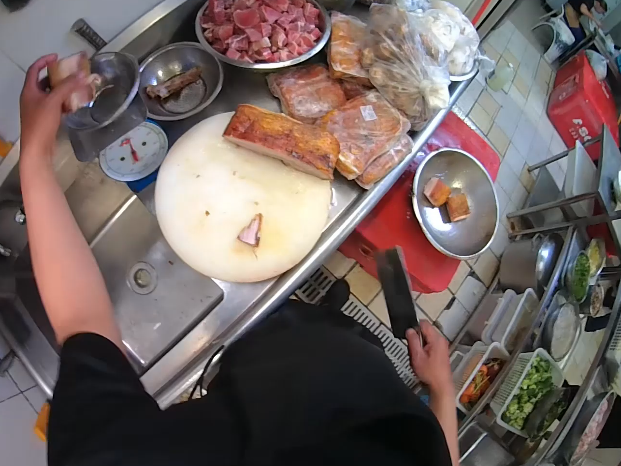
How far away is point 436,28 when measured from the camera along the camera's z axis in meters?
0.60

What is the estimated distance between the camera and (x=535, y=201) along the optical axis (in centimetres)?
150.5

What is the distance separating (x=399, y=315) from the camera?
57.2 cm

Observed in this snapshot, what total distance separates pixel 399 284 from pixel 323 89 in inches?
18.61

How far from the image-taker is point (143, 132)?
531 millimetres

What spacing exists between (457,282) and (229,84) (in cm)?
157.7

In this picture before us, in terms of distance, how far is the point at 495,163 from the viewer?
1.07 meters

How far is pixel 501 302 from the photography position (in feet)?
4.19

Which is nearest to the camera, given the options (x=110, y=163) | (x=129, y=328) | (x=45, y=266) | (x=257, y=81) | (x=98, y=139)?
(x=45, y=266)

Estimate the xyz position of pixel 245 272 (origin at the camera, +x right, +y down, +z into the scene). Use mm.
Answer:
(-128, 78, 579)

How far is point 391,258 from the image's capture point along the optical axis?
56.5cm

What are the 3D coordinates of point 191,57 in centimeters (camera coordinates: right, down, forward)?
(-27.8, -43.0, 59.5)

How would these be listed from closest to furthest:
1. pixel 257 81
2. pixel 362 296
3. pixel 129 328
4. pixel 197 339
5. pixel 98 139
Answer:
pixel 98 139
pixel 197 339
pixel 257 81
pixel 129 328
pixel 362 296

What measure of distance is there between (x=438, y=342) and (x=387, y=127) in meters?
0.45

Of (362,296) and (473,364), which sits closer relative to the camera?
(473,364)

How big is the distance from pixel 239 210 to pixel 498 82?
2.33 metres

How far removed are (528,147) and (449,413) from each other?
225.3 cm

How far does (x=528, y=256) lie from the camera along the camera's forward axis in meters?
1.26

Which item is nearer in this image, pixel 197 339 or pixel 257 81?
pixel 197 339

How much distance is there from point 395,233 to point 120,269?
1.04 metres

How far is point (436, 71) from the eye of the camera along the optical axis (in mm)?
531

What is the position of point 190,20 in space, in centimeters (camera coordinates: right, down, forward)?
(-29.7, -56.3, 59.3)

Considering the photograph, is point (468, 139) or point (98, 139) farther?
point (468, 139)
